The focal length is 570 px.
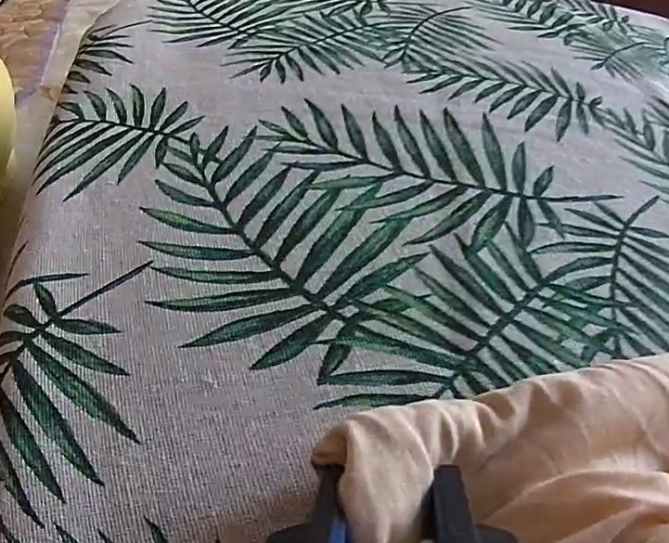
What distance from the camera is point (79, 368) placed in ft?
0.477

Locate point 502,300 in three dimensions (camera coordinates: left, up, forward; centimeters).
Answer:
(-5.1, -0.8, 17.0)

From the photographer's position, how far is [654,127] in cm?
26.4

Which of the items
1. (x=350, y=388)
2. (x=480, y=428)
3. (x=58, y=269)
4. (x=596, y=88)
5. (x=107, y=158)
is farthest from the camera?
(x=596, y=88)

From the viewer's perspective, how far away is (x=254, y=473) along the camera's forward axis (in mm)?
129

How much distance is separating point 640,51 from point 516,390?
1.070 feet

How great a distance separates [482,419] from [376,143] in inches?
5.07

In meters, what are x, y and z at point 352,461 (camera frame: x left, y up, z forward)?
(-0.003, -0.039, 0.114)

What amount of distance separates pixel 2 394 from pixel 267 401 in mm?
77

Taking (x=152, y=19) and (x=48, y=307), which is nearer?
(x=48, y=307)

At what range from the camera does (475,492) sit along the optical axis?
118 millimetres

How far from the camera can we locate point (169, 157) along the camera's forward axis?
210 millimetres

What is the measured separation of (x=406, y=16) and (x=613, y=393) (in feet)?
0.879

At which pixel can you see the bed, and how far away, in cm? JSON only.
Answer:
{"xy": [407, 186], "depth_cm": 20.6}

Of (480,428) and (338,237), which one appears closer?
(480,428)

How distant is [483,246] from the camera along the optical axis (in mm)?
186

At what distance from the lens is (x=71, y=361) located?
0.147 metres

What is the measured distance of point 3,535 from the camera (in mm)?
111
